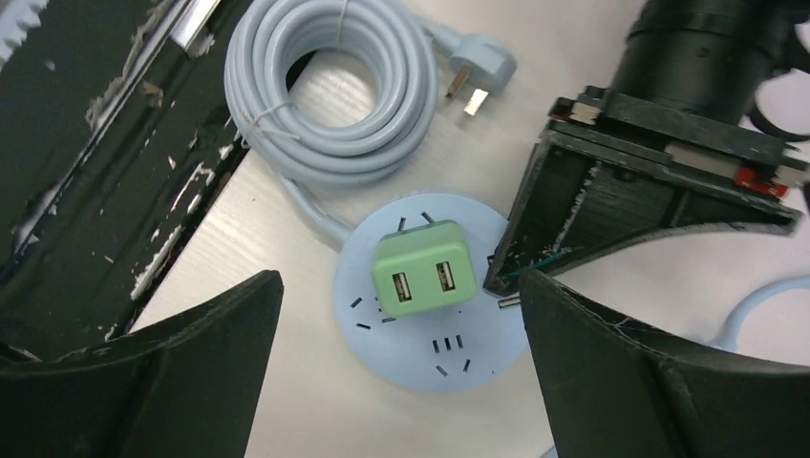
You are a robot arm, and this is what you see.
**Question:** How distant is the plug at pixel [423, 276] from the gripper fingertips?
**Answer:** The distance separating the plug at pixel [423, 276] from the fingertips is 1.2 inches.

**Question:** what's the forward distance to the blue disc from the fingertips along the approach axis
**Answer:** The forward offset of the blue disc from the gripper's fingertips along the approach axis is 0.4 inches.

**Question:** From the wrist camera, does the blue disc show up left or right of the gripper?
**Answer:** With respect to the fingers, the blue disc is located on the right.

